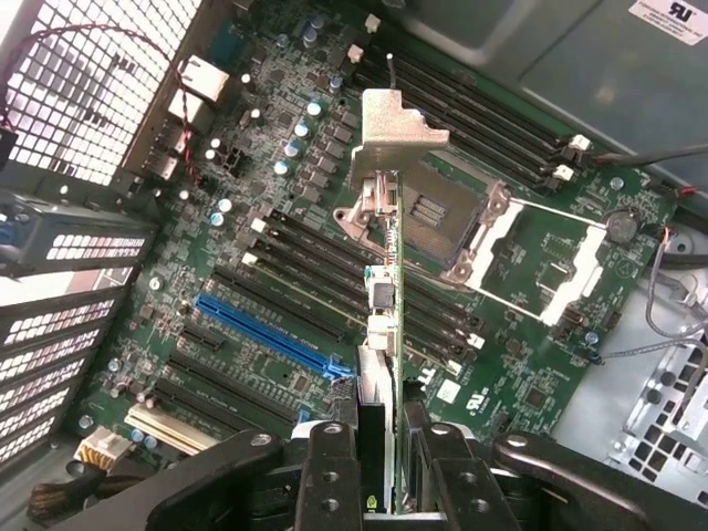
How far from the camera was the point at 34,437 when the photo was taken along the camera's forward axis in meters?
0.249

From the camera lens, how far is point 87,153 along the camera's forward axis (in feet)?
0.672

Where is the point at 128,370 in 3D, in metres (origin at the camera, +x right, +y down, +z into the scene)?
(-0.143, 0.063, 0.276)

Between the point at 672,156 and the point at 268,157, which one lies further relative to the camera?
the point at 268,157

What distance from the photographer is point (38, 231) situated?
0.166 m

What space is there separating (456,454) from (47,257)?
17.7 cm

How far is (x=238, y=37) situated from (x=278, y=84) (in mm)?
37

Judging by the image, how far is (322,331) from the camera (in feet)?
0.891

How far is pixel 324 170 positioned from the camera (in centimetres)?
26.9

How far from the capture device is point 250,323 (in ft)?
0.884

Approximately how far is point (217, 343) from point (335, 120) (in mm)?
157

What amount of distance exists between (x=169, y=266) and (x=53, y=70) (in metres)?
0.133

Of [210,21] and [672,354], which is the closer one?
[210,21]

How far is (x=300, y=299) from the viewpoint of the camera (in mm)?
274

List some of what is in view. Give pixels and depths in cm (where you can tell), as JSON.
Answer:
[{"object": "motherboard", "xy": [531, 253], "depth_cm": 27.9}, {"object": "open CPU socket", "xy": [443, 221], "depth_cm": 27.4}, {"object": "gpu", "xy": [385, 299]}]

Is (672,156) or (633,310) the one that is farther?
(633,310)

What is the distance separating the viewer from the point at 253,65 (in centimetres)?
26.8

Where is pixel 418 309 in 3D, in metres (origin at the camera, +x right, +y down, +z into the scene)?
(0.042, 0.024, 0.275)
